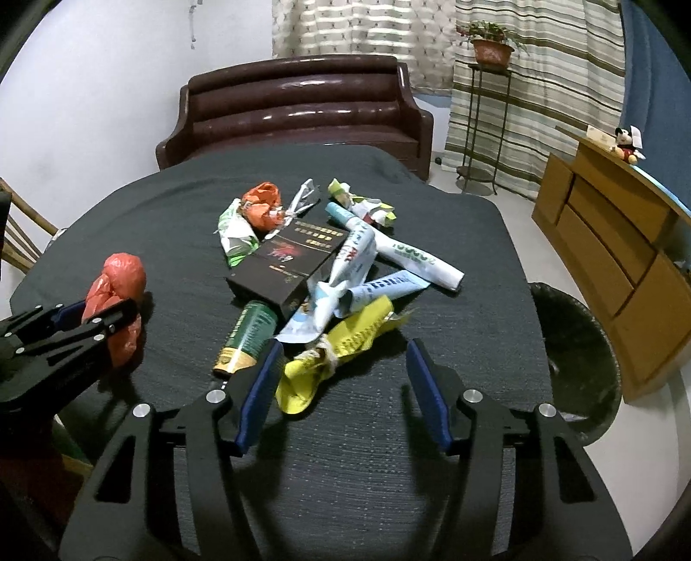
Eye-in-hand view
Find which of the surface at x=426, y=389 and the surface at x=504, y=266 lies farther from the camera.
surface at x=504, y=266
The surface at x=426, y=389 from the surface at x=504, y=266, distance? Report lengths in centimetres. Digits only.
16.8
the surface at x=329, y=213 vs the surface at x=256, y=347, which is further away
surface at x=329, y=213
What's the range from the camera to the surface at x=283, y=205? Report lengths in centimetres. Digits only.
29.4
